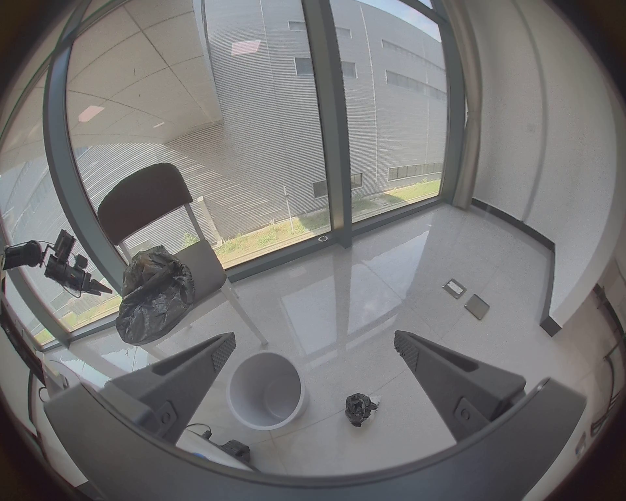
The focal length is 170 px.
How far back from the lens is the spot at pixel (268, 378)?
52.0 centimeters
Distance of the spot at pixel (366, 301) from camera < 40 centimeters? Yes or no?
no
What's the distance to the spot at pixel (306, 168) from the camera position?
93.9 centimeters
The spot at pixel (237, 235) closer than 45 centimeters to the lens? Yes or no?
no
